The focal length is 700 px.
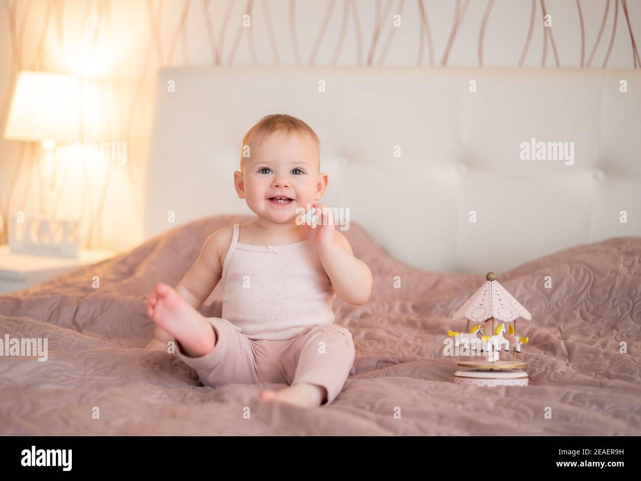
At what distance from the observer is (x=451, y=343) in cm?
150

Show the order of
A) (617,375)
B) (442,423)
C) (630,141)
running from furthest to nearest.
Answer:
(630,141)
(617,375)
(442,423)

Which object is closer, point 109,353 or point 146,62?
point 109,353

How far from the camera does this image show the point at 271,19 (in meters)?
2.64

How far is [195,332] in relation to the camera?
1.12m

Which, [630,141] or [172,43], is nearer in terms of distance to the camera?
[630,141]

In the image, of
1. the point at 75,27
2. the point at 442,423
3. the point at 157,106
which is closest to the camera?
the point at 442,423

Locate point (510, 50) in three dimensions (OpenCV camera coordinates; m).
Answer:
(0.65, -0.65, 2.36)

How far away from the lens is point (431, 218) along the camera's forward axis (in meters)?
2.26

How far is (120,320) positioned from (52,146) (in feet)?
5.23

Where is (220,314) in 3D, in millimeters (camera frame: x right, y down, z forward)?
(-246, 181, 1707)

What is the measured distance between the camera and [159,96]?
8.32 feet

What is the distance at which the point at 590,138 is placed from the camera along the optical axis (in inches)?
83.7

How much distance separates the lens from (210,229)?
2.16 meters

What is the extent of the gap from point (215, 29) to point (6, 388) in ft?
6.25

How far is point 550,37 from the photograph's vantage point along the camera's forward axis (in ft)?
7.65

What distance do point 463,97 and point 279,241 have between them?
1.09 m

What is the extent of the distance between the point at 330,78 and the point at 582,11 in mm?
859

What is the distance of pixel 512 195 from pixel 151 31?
1.60 metres

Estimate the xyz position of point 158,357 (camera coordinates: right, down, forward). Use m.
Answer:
(-0.31, 0.22, 1.32)

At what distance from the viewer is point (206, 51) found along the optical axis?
8.96ft

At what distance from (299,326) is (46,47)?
2301mm

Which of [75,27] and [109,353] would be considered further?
[75,27]
